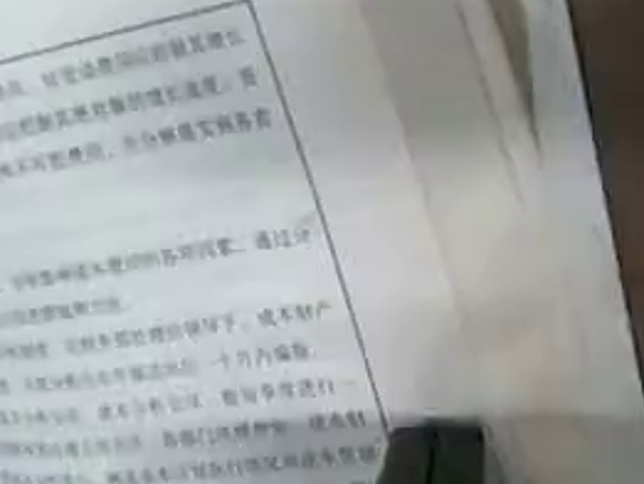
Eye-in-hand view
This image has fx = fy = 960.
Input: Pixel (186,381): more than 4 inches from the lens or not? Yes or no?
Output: Yes
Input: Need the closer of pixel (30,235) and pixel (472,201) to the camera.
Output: Pixel (472,201)
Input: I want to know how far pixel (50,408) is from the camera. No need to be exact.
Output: 8 inches
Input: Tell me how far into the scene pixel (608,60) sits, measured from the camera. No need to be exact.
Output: 5 inches
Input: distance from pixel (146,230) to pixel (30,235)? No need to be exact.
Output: 1 inch
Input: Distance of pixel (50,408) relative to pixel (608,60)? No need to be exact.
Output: 5 inches
